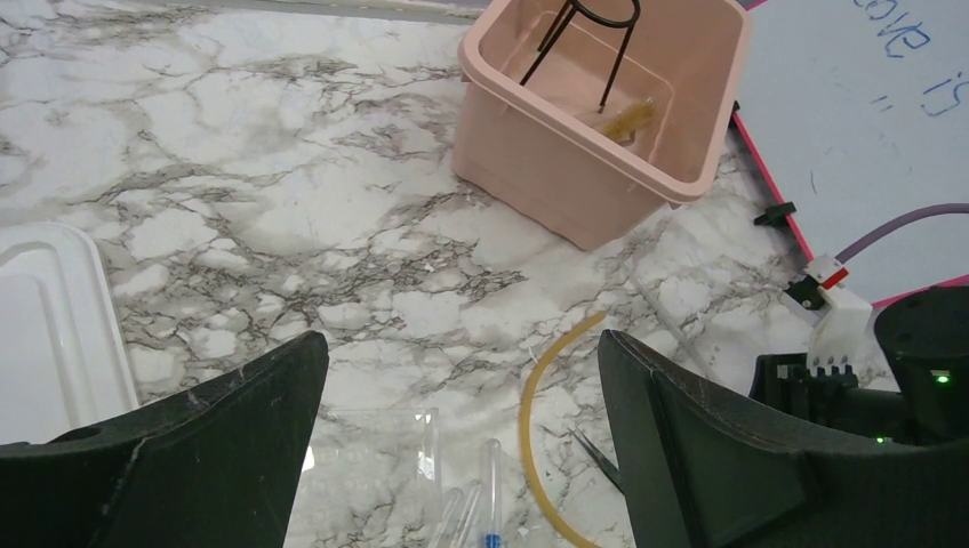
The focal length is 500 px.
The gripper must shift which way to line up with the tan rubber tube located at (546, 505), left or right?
It's right for the tan rubber tube located at (546, 505).
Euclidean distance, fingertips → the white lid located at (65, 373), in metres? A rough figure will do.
Around 0.31 m, I'd say.
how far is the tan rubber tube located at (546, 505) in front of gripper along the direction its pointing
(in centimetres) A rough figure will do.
3 cm forward.
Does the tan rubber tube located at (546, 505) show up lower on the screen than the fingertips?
Yes.
